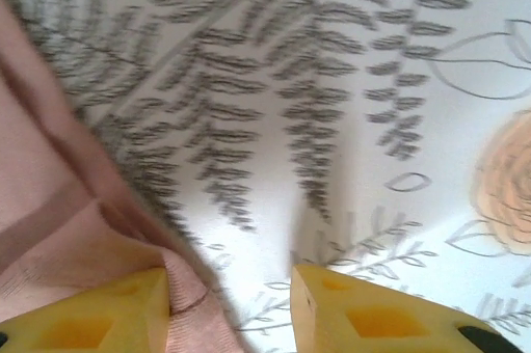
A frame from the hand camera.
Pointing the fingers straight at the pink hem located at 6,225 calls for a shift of 4.9 cm to the left and 1.6 cm up.
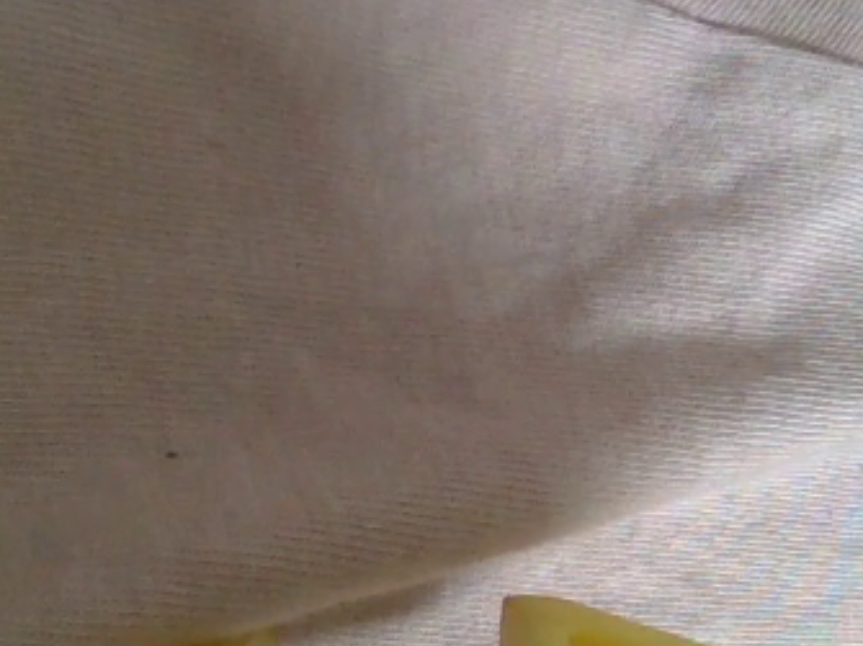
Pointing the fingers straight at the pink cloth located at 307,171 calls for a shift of 0.7 cm to the left and 3.9 cm up.
